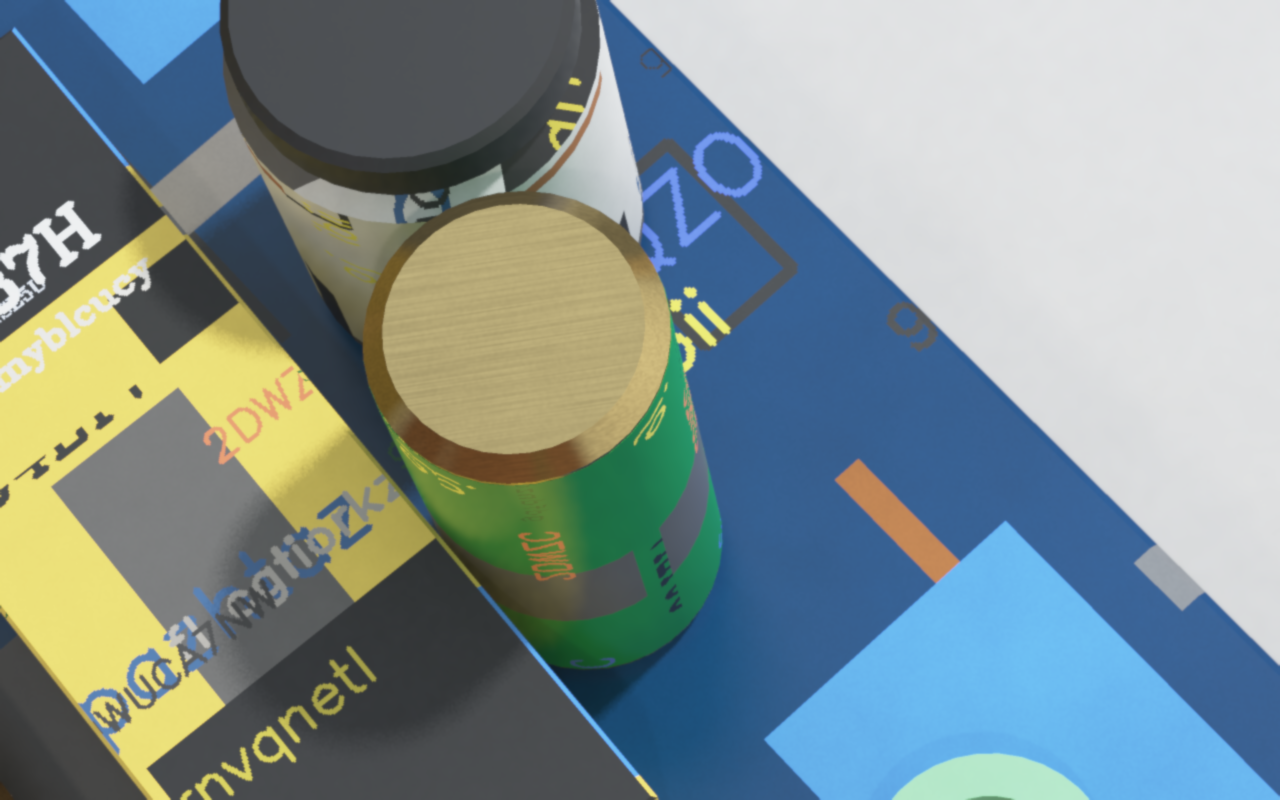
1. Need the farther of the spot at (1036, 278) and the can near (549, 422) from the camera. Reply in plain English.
Between the spot at (1036, 278) and the can near (549, 422), the one lying at greater depth is the spot at (1036, 278).
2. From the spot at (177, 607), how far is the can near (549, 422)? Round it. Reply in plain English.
Between the spot at (177, 607) and the can near (549, 422), the distance is 0.10 m.
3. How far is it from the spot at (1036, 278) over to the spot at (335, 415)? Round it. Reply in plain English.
As the crow flies, the spot at (1036, 278) to the spot at (335, 415) is 0.98 m.
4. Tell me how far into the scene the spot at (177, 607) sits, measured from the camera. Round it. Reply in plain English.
Looking through the camera, the spot at (177, 607) is about 0.72 m away.
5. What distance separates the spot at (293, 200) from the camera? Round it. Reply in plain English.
The spot at (293, 200) lies at roughly 0.73 m from the camera.
